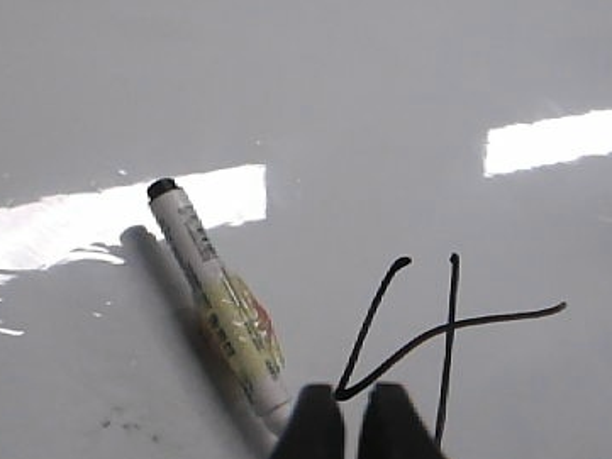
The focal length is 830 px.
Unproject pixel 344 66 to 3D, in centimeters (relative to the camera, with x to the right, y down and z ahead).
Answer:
(2.1, -9.0, 45.8)

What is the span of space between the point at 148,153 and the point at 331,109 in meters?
0.107

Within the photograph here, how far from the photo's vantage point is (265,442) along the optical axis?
13.69 inches

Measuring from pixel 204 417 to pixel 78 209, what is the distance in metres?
0.101

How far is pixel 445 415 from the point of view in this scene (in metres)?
0.391

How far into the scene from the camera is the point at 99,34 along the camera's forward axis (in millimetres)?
396

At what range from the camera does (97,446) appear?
319mm

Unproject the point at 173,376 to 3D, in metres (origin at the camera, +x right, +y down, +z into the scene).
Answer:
(-0.053, 0.059, 0.343)

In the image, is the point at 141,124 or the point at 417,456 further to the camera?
the point at 141,124

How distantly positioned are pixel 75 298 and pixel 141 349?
0.033 m

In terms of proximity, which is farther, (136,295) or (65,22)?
(65,22)

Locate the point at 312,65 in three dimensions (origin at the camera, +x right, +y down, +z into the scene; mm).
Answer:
(4, -88, 447)

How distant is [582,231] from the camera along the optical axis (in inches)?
19.15

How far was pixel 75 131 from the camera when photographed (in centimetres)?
36.9

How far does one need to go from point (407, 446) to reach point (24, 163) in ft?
0.963

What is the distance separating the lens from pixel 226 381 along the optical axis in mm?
351

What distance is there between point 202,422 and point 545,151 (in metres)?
0.276

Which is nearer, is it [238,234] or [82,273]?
[82,273]

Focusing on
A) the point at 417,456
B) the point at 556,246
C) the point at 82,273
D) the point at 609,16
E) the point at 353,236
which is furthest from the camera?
the point at 609,16

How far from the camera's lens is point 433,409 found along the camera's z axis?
1.278 feet

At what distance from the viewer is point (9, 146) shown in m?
0.353

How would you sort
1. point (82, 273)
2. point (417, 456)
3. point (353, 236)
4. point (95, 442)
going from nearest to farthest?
point (417, 456), point (95, 442), point (82, 273), point (353, 236)

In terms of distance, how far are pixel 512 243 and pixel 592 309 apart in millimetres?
59
